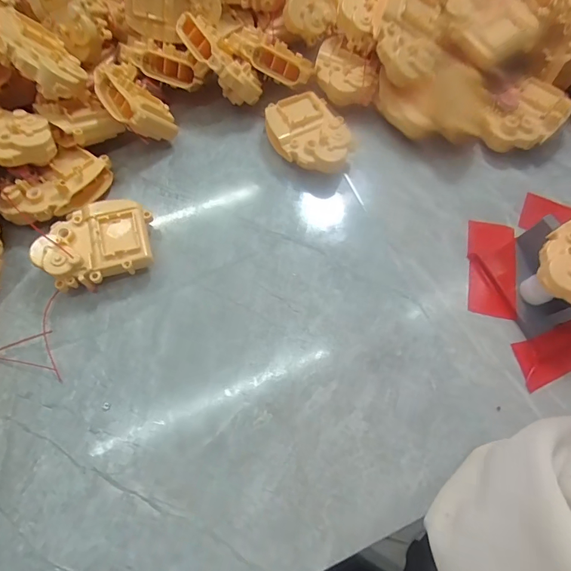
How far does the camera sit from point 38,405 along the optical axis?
326 millimetres

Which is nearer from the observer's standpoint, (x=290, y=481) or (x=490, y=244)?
(x=290, y=481)

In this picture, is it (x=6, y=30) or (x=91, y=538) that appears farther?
(x=6, y=30)

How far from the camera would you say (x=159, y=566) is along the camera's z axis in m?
0.288

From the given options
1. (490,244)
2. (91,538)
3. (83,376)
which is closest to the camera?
(91,538)

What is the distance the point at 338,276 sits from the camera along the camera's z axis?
375 millimetres

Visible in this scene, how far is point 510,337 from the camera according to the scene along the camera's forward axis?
360 mm

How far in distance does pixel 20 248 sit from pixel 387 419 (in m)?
0.381

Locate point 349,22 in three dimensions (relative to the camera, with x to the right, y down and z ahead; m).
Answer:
(0.069, -0.287, 0.421)

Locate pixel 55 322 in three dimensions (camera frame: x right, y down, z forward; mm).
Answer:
(-210, 34, 351)

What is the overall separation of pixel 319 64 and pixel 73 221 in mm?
314

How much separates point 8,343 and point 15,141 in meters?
0.181

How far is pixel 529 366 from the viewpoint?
0.348 meters

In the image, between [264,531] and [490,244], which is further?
[490,244]

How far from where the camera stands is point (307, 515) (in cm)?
30.3

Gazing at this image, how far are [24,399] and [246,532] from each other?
215 millimetres

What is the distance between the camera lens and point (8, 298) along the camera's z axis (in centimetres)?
36.0

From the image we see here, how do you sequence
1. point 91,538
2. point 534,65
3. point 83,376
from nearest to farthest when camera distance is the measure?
point 91,538 < point 83,376 < point 534,65

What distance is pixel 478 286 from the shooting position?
1.232 feet

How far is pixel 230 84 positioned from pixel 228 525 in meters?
0.407

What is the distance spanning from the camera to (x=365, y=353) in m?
0.350

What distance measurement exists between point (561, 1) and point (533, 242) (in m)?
0.260

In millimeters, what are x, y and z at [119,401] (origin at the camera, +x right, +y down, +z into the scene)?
(-142, 99, 330)
